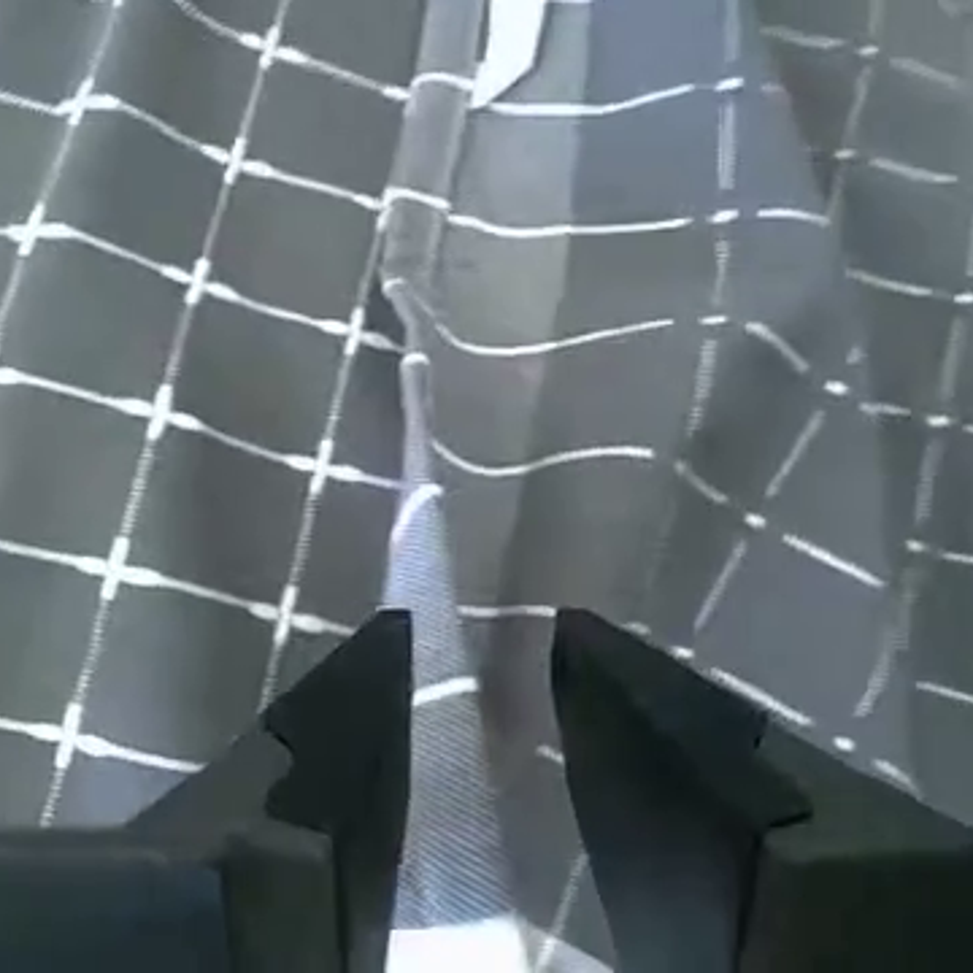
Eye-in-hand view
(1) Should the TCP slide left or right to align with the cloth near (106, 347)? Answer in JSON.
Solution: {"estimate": "left"}
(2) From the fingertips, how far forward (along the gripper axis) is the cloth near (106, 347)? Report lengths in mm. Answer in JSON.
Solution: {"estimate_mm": 81}
